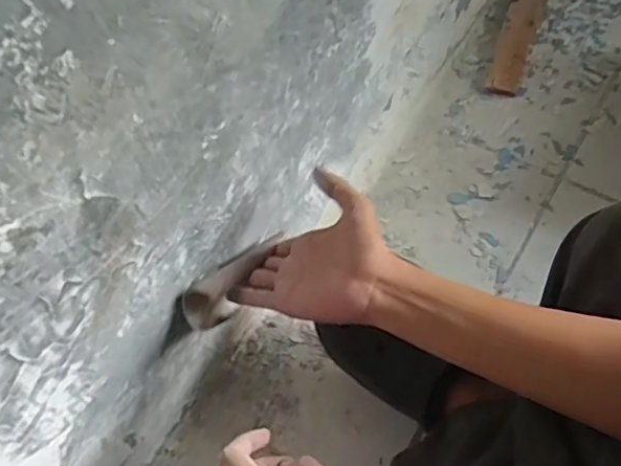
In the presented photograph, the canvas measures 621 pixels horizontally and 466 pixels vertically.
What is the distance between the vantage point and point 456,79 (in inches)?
28.84

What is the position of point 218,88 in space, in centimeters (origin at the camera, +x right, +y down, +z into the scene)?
(-5.3, -8.6, 38.0)

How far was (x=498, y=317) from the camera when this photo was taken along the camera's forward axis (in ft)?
1.188

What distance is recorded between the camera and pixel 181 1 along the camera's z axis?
32.5 centimetres

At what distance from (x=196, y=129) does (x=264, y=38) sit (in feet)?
0.249

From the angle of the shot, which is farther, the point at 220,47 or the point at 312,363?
the point at 312,363

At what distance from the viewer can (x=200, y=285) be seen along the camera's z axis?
0.445 metres

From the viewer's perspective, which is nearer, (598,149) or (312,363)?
(312,363)

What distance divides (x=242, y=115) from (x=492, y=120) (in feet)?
1.272

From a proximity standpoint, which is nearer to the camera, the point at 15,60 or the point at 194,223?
the point at 15,60

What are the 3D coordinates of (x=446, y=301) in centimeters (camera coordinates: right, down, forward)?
(8.9, 4.4, 37.4)

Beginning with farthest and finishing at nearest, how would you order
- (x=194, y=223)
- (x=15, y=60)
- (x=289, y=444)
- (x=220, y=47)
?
(x=289, y=444) → (x=194, y=223) → (x=220, y=47) → (x=15, y=60)

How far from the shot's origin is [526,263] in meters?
0.585

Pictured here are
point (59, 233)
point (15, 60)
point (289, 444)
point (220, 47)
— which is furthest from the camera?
point (289, 444)

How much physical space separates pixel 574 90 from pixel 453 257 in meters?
0.284

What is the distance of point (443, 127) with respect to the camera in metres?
0.699

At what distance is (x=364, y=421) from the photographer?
1.698ft

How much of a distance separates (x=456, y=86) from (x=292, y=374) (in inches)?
16.02

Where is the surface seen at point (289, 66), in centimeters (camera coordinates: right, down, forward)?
(-1.2, -11.7, 43.9)

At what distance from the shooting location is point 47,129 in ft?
0.946

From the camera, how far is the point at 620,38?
2.447 ft

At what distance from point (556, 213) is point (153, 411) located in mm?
447

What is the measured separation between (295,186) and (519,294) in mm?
245
